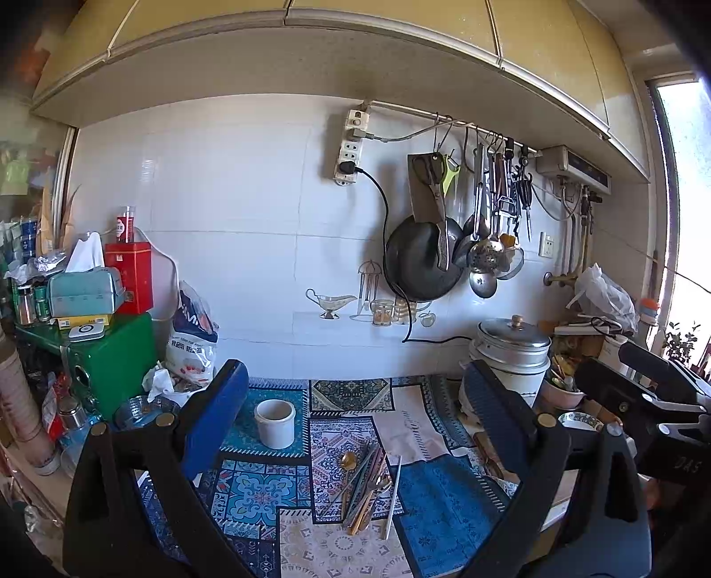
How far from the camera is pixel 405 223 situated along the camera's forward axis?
0.653 metres

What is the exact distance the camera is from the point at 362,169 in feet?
2.074

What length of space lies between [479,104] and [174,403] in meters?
1.036

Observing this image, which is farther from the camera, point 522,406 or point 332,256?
point 332,256

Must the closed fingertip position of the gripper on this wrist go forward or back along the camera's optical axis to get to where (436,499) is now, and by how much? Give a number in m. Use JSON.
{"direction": "forward", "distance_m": 0.282}

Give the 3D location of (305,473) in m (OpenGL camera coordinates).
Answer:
(-0.107, -0.397, -0.474)

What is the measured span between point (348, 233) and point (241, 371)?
2.019 feet

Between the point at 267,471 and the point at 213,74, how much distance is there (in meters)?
0.901

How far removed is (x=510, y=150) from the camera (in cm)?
62.9

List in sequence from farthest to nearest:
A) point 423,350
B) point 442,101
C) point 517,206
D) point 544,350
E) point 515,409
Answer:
point 423,350, point 517,206, point 544,350, point 442,101, point 515,409

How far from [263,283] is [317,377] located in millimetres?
314

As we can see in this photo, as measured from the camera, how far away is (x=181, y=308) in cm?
60.0

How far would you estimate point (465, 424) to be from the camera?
0.667 metres

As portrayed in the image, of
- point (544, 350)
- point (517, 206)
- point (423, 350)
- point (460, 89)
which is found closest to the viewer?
point (460, 89)

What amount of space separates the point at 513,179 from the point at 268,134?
2.230ft

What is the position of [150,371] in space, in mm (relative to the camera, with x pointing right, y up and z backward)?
(-532, -221, -536)

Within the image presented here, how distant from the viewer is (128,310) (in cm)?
54.2

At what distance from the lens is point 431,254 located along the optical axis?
65.4 centimetres

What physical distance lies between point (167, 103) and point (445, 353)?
3.819 ft

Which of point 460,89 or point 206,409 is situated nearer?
point 206,409

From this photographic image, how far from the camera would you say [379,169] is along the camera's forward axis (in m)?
0.670

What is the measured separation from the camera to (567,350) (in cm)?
76.7

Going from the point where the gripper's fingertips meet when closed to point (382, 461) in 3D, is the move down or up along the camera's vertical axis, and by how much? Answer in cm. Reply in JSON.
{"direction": "down", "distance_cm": 36.0}

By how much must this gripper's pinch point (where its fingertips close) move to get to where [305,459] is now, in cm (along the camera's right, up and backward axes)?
(-11.2, -35.2, -38.5)

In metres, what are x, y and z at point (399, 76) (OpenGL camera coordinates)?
(0.095, 0.461, -0.464)

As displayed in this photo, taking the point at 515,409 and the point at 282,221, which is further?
the point at 282,221

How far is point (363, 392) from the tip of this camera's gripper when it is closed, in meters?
0.700
